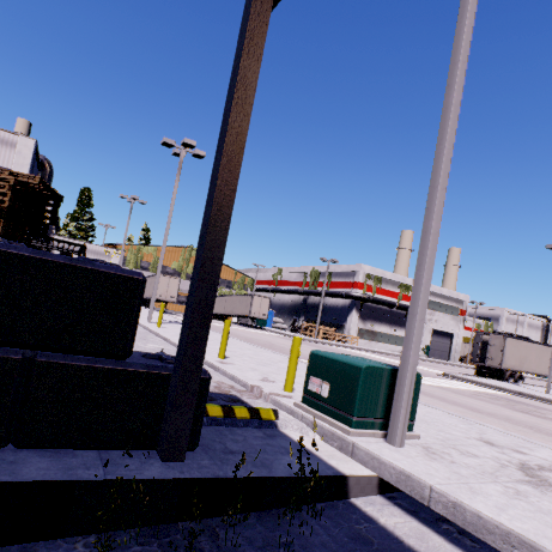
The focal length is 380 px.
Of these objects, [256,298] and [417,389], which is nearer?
[417,389]

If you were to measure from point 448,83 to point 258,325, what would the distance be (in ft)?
162

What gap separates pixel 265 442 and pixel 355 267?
5025 centimetres

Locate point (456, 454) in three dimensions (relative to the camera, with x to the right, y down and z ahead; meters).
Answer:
(2.70, 2.72, 6.00)

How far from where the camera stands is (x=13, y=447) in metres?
3.49

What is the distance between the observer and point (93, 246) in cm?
3298

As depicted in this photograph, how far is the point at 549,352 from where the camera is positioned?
119 feet

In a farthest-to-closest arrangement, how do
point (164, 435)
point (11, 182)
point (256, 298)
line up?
point (256, 298) > point (11, 182) > point (164, 435)

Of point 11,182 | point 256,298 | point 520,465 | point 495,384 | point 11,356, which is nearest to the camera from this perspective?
point 11,356

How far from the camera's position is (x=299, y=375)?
444 inches

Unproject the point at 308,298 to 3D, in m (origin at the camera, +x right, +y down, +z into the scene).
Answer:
(4.90, 3.86, 62.22)

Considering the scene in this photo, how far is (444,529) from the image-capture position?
4437mm

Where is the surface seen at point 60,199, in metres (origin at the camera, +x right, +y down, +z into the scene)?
(-7.46, -2.62, 12.64)

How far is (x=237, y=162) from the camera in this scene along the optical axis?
4398 millimetres

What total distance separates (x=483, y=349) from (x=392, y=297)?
20.8 metres

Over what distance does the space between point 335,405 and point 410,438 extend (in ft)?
4.36

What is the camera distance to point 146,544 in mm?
3242

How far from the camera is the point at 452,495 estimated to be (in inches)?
166

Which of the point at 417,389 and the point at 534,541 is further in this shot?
the point at 417,389

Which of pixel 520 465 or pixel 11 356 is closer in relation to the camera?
pixel 11 356

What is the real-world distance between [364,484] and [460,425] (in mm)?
4554

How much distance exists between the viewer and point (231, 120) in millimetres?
4361

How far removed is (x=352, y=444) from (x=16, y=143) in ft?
90.4
